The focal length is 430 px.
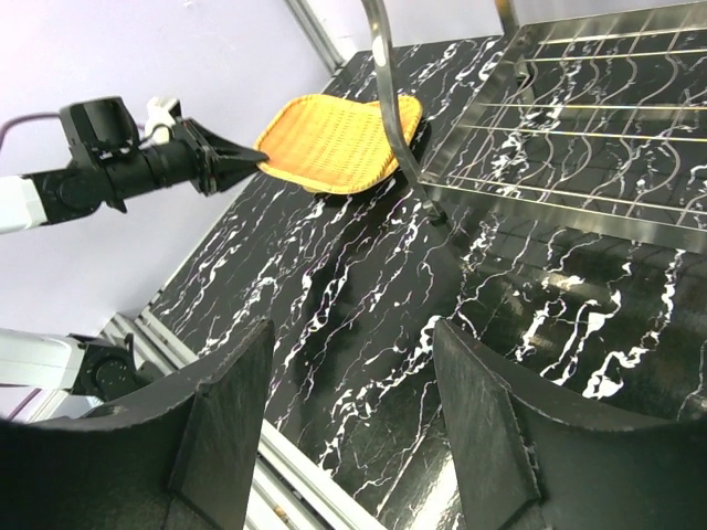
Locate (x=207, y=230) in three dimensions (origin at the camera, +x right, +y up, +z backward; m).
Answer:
(-0.298, 0.078, -0.855)

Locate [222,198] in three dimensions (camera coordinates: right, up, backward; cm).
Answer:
(-28.0, 14.8, -89.4)

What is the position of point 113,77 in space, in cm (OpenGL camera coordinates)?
(-42.0, 32.9, -73.4)

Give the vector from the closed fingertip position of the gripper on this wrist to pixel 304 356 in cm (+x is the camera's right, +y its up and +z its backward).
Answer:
(-6.5, -8.9, -39.4)

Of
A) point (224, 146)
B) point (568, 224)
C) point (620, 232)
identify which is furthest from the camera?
point (224, 146)

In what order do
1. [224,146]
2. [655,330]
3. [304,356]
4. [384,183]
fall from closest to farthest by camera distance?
1. [655,330]
2. [304,356]
3. [224,146]
4. [384,183]

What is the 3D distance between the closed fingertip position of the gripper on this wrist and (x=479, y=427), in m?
0.062

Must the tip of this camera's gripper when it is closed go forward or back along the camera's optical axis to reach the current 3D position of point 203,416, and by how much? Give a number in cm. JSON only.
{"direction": "back", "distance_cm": 6.9}

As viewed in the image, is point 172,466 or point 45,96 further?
point 45,96

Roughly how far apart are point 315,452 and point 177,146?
0.418m

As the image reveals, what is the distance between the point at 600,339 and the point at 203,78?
31.99 inches

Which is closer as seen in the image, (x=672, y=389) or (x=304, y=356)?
(x=672, y=389)

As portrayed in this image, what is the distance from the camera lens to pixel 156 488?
2.43 inches

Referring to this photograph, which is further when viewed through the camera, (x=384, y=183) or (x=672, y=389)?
(x=384, y=183)

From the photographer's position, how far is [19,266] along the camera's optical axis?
0.719 meters

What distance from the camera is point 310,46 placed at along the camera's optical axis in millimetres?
974

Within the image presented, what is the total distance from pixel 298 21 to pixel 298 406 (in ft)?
2.705

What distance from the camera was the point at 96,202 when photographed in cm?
49.4

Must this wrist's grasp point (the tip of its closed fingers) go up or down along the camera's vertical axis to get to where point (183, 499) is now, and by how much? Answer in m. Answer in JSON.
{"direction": "down", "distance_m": 0.019}

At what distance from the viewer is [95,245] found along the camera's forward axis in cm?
79.0

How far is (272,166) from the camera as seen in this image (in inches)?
24.51

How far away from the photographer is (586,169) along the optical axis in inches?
19.21

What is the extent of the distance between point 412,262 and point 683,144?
31.1 centimetres

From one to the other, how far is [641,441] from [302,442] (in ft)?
1.552

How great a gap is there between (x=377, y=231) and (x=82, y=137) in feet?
1.223

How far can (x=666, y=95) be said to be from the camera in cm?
48.7

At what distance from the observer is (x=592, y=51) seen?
1.908 ft
